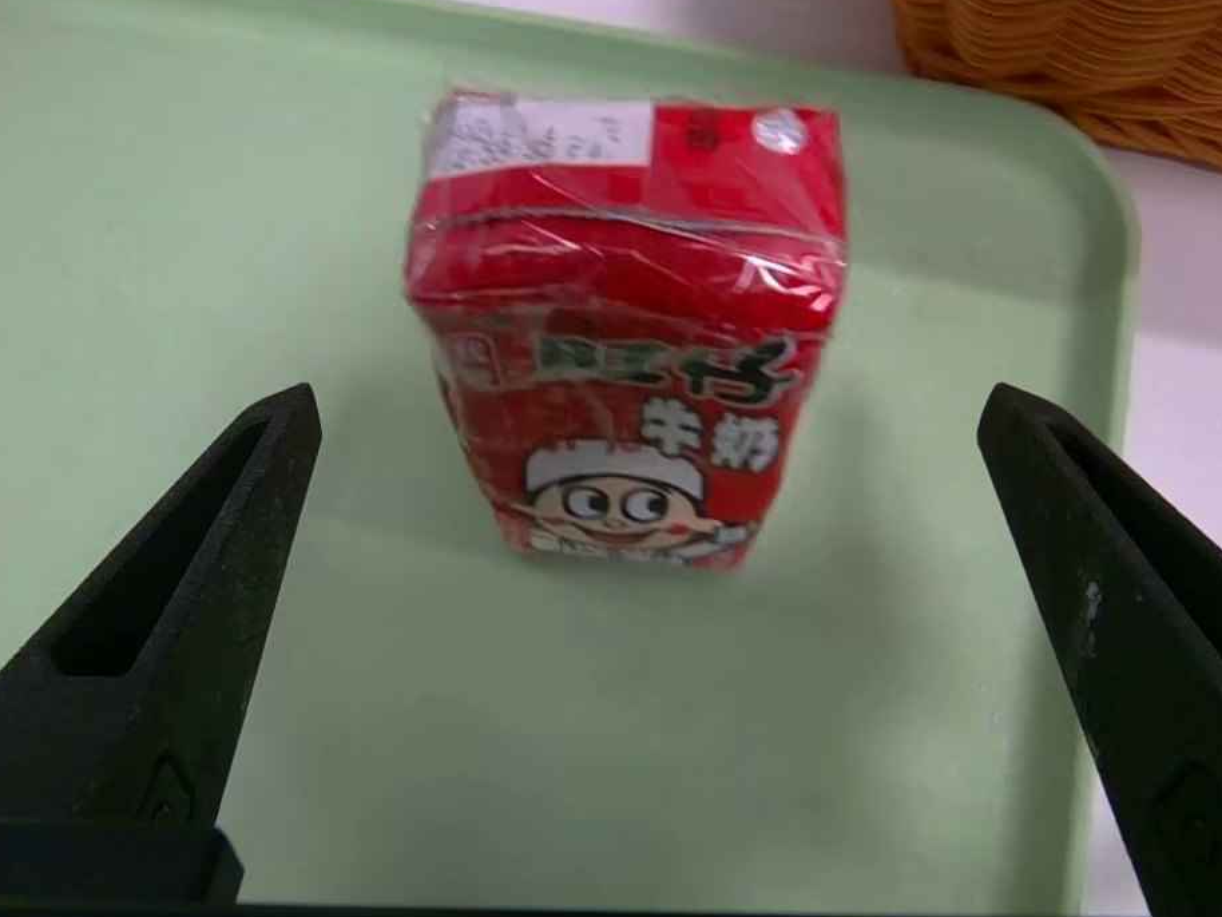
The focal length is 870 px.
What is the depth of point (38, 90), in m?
0.227
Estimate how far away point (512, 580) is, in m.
0.172
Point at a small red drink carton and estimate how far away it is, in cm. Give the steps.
Pixel: (631, 326)
Opposite edges: (424, 321), (826, 340)
Span in the image = √((826 - 424)² + (340 - 321)²) = 402 px
Physical span ≈ 4.4 cm
Depth = focal length × physical span / span in the image = 870 × 4.4 / 402 = 9.5 cm
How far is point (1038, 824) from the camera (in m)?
0.149
